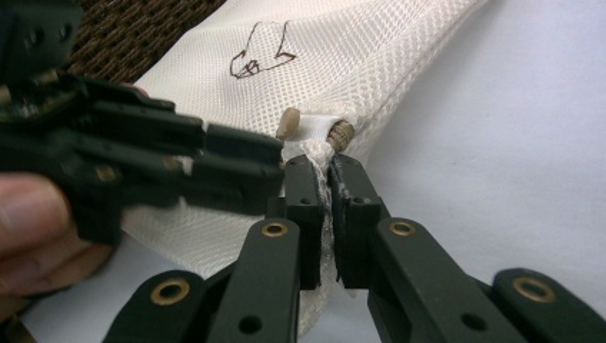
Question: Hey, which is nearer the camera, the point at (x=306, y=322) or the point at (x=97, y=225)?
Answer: I'd say the point at (x=306, y=322).

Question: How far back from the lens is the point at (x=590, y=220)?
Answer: 113 millimeters from the camera.

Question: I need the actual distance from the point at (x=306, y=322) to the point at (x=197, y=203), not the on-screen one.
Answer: The distance is about 65 millimeters.

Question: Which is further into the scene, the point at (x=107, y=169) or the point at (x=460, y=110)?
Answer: The point at (x=460, y=110).

